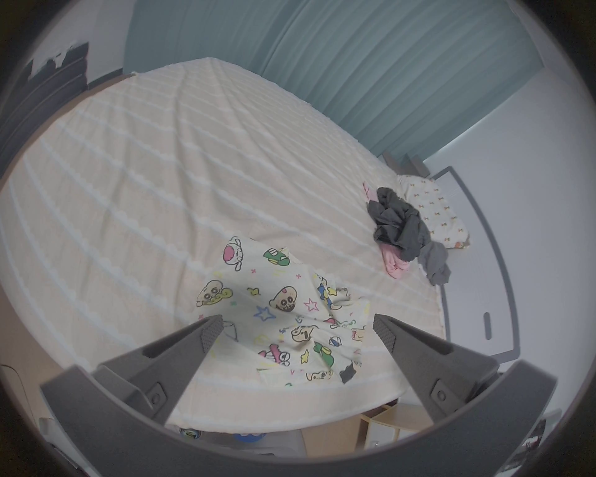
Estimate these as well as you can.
What's the range from the camera to the surface at (247, 255), in inches? Leave out the unit. 10.1
what is distance of the surface at (154, 294) to the camera
Give it in inches. Leave out the unit. 6.9
Looking at this photo, what's the depth of the surface at (403, 133), in inches? Leave out the unit. 46.4
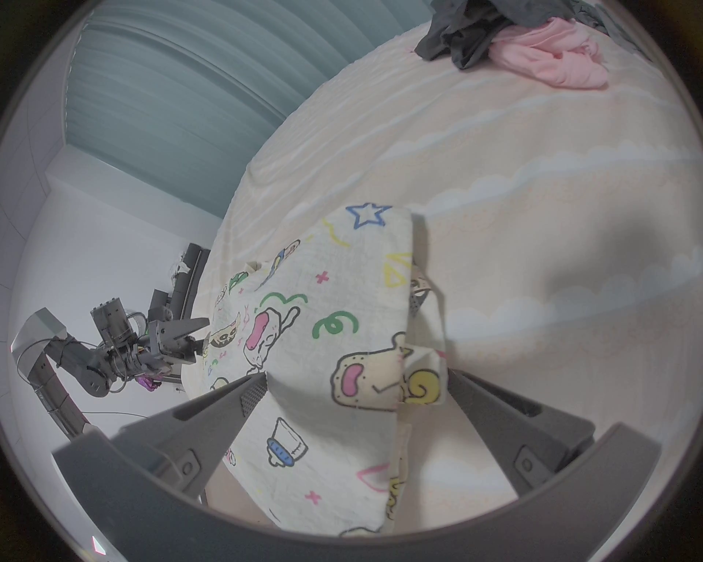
What's the range from the camera to the surface at (227, 193), in inches? Leave out the unit. 67.8
what is distance of the surface at (445, 303) to the camera
Give it in inches. Leave out the unit. 3.7
Looking at this photo, what's the depth of the surface at (196, 157), in inches? Leave out the unit. 48.9
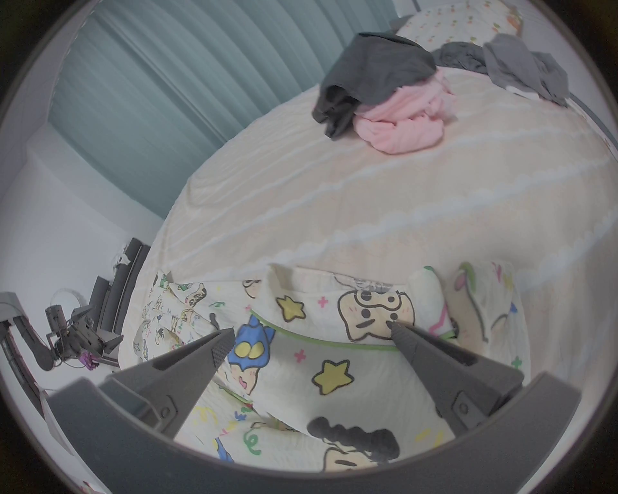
What's the range from the camera to the surface at (177, 213), in inches? Leave out the unit. 26.2
what is distance of the surface at (248, 279) to the camera
Give it in inches. Leave out the unit. 7.3
Looking at this photo, what's the depth of the surface at (430, 341), in inches? Leave out the unit. 2.4
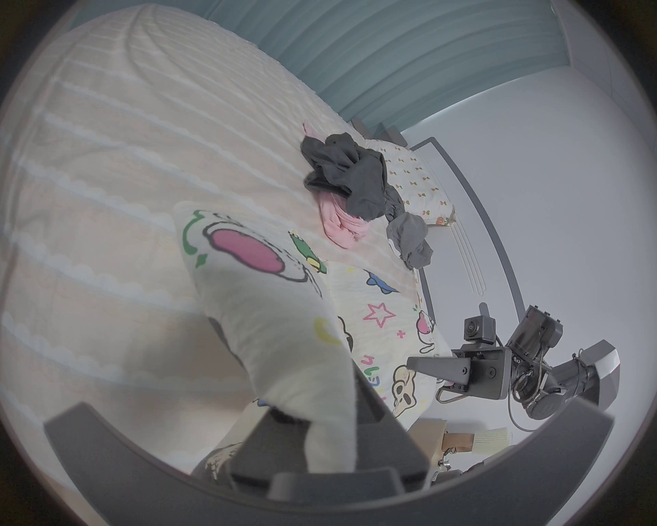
What's the range from the camera to the surface at (302, 133), in inches? Leave out the unit. 17.7
what is distance of the surface at (418, 168) to the camera
Give it in inches. Leave out the unit. 37.6
Looking at this photo, what's the depth of the surface at (268, 213), in inches? Leave out the unit. 10.4
